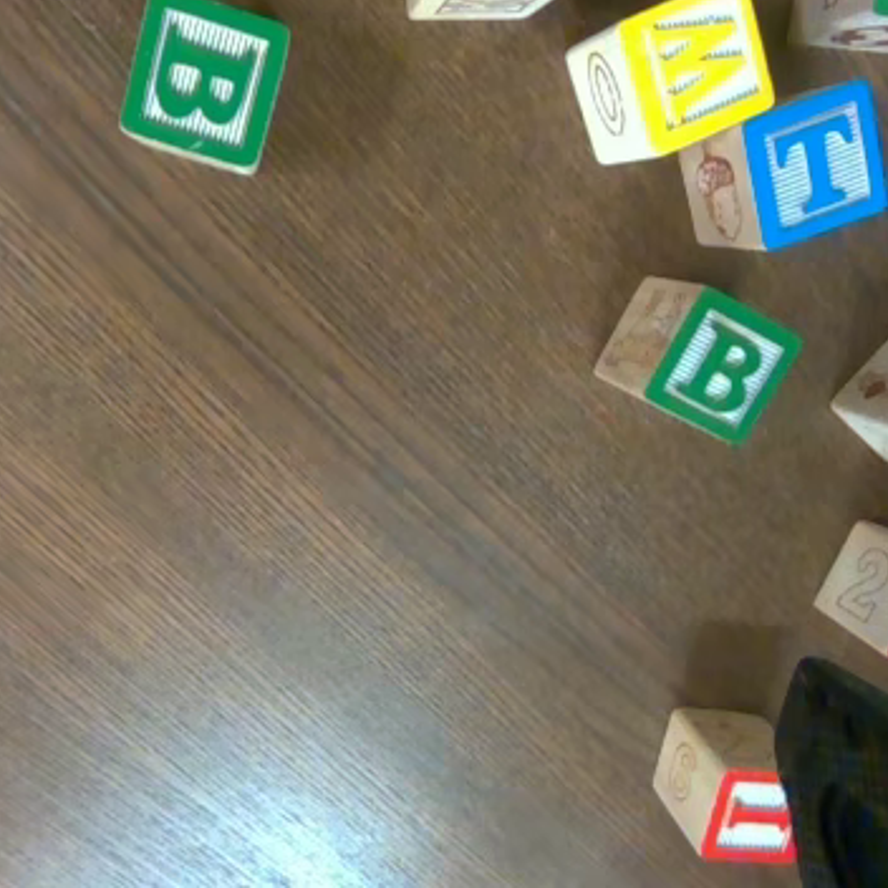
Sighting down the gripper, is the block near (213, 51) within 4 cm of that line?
No.

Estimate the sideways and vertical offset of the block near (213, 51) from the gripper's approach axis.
2.3 cm to the left / 6.9 cm up.

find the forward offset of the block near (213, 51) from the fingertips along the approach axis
11.8 cm.

